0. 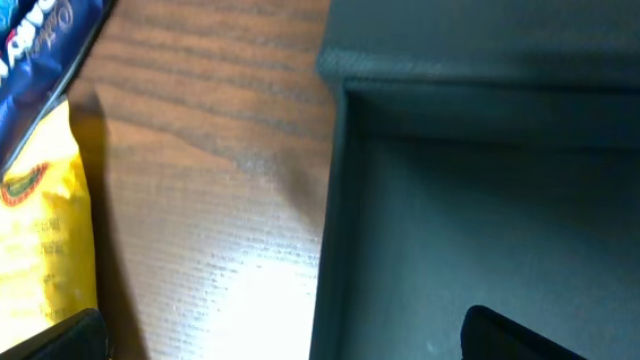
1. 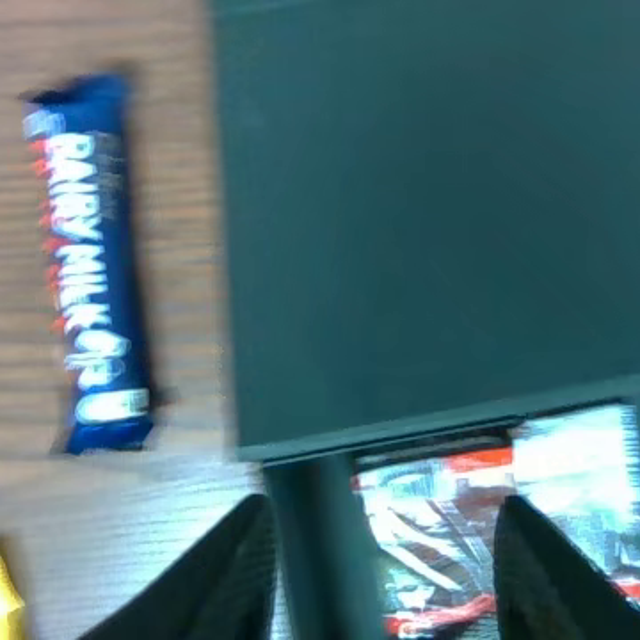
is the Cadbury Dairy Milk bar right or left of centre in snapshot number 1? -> left
